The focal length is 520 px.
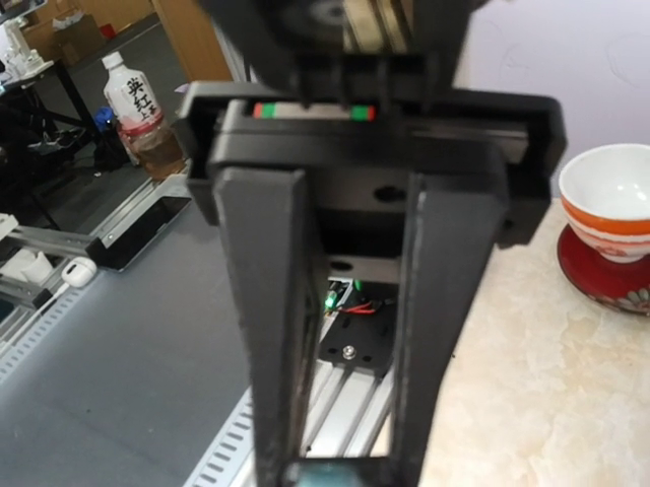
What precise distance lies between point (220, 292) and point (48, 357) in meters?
0.236

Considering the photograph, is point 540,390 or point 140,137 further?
point 140,137

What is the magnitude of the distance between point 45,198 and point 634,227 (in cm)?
356.8

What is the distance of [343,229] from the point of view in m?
0.149

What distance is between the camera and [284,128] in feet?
0.404

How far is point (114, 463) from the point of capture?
435 millimetres

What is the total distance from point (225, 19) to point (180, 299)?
559 millimetres

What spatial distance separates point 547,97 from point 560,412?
1.011 feet

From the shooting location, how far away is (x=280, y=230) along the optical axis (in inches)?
4.52

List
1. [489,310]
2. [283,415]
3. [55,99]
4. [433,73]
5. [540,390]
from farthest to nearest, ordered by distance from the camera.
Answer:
[55,99] > [489,310] > [540,390] > [283,415] > [433,73]

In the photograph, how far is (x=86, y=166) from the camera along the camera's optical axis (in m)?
3.424

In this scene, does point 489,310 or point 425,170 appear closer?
point 425,170

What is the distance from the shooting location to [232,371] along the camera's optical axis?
48.5cm

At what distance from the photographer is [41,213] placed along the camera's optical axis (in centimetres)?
273.3

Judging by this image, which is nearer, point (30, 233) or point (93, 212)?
point (30, 233)

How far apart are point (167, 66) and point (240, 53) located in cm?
451.9

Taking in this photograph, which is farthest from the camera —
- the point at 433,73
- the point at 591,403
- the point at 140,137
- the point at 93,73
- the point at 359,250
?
the point at 93,73

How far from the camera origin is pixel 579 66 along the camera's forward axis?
1.580ft

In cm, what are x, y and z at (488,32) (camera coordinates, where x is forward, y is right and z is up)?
(50.6, 17.6, 22.1)

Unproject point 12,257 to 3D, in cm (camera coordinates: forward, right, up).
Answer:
(83.9, -54.5, -2.4)

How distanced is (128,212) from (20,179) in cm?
236.6

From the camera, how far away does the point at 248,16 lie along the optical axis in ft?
0.217

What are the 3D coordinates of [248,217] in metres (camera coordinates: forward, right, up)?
(0.116, -0.016, 0.006)
